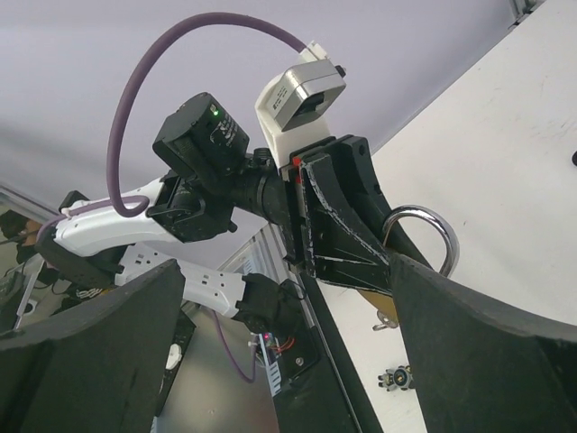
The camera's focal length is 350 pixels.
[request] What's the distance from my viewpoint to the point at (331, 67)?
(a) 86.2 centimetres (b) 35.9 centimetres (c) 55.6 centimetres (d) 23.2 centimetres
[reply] (d)
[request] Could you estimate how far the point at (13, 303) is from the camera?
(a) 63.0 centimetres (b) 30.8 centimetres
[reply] (a)
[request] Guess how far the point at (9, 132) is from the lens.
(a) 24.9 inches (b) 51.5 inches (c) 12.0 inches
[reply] (a)
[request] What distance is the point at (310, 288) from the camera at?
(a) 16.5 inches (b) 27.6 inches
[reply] (b)
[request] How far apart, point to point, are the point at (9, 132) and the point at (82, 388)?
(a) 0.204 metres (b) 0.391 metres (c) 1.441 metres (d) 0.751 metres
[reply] (d)
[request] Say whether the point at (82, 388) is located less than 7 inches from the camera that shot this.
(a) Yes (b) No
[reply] (a)
